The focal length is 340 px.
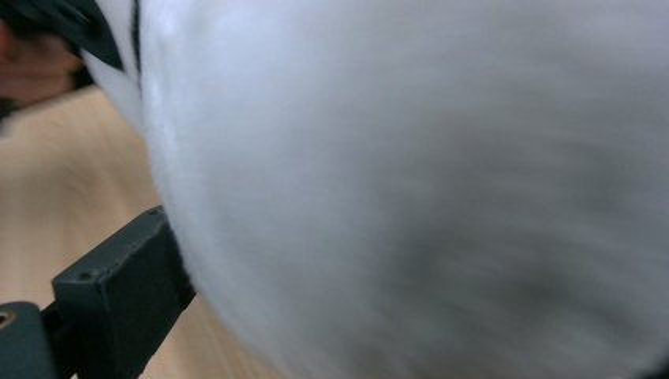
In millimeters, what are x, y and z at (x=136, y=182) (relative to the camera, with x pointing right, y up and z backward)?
(-164, 6, -283)

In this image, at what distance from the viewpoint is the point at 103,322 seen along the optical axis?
6.1cm

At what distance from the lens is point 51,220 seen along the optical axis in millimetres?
263

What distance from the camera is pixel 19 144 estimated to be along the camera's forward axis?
344mm

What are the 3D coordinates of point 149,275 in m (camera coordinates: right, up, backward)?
(-0.039, -0.018, -0.072)

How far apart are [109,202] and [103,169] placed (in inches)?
1.93

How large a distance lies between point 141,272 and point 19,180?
13.14 inches

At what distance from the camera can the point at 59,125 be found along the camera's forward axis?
36.2cm

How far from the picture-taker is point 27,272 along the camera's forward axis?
0.231 metres

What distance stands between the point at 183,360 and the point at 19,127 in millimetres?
357

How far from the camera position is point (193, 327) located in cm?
19.1

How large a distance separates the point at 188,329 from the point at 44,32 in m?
0.176

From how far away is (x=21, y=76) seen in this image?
0.615 ft

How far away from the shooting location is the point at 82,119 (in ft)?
1.197

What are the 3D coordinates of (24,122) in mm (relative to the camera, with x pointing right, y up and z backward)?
(-339, 73, -373)

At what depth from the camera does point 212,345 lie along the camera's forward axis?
18.4cm

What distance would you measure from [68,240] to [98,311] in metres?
0.239
